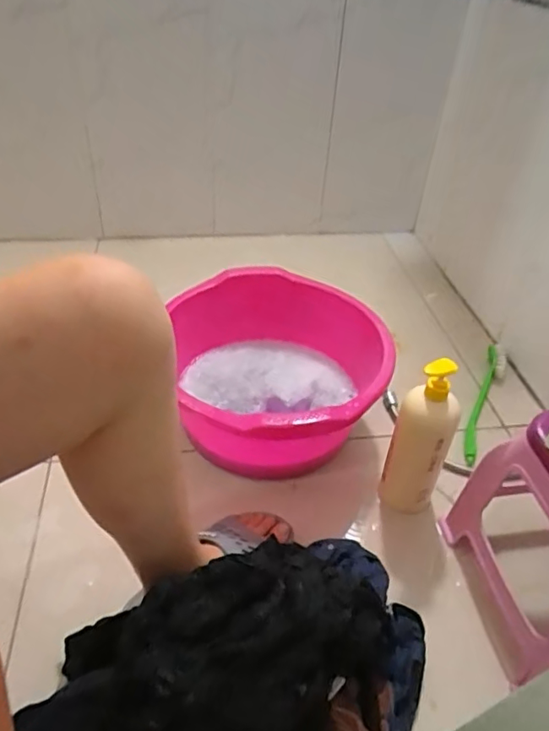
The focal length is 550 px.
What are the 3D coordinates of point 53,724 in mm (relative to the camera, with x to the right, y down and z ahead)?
(-235, 382, 584)

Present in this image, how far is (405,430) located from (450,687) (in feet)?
1.067

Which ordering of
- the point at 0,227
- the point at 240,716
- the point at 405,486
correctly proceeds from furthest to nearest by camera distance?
the point at 0,227
the point at 405,486
the point at 240,716

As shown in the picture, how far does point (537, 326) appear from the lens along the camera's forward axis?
3.728 ft

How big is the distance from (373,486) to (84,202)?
1262 millimetres

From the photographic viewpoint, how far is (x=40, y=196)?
156.3cm

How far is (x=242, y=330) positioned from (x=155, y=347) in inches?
26.51

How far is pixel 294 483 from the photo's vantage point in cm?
91.0

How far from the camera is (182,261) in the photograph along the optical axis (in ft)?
5.574

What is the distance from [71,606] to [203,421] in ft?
0.990

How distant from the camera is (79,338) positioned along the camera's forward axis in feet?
1.317

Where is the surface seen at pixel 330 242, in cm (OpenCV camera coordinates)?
(15.9, -34.8, 155.4)

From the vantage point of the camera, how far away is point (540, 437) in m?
0.643

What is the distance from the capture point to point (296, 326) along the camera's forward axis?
105.9 centimetres

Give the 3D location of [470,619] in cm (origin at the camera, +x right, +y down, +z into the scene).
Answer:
(26.3, 34.1, 73.6)

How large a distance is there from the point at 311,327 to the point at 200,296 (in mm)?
238

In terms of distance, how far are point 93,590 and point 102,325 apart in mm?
494

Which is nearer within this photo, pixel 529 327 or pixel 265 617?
pixel 265 617

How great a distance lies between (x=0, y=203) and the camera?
1476mm

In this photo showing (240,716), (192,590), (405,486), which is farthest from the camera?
(405,486)

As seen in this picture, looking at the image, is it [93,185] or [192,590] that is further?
[93,185]

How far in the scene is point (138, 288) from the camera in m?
0.421

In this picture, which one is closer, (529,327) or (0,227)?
(529,327)
